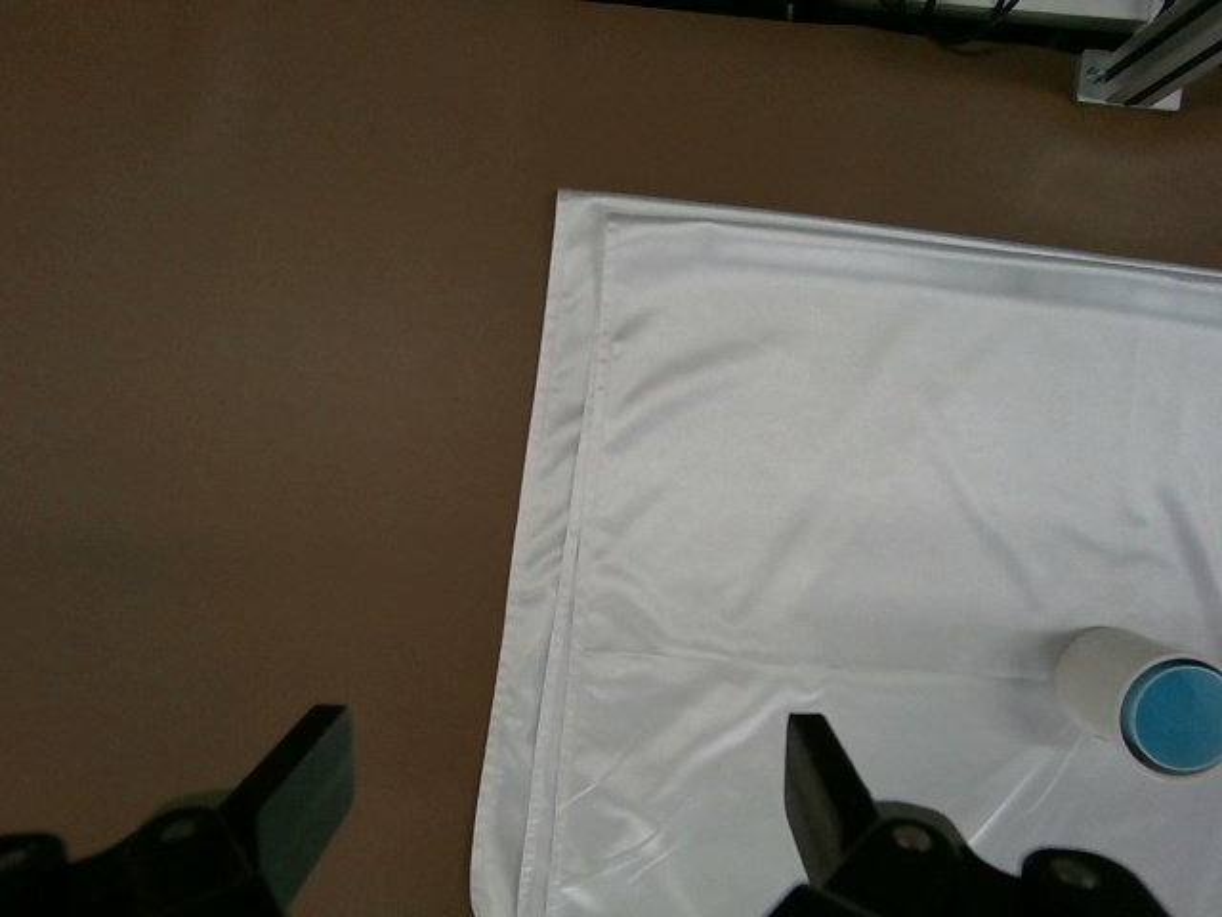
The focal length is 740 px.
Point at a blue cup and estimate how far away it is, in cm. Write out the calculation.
Pixel: (1173, 705)
Endpoints: (1171, 661), (1171, 774)
Size in pixels = 774 - 661 = 113 px
Physical size: about 7.9 cm
Depth = focal length * physical size / size in pixels = 740 * 7.9 / 113 = 51.7 cm
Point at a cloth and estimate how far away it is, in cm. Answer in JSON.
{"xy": [846, 467], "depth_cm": 60.1}
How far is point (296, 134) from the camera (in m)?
0.596
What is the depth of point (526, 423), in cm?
60.4
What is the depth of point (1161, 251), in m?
0.588
